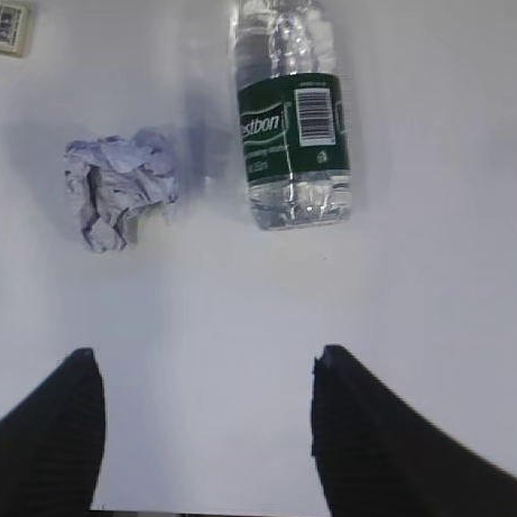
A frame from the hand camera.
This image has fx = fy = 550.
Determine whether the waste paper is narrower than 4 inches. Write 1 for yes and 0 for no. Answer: 1
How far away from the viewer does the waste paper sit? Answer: 12.0 inches
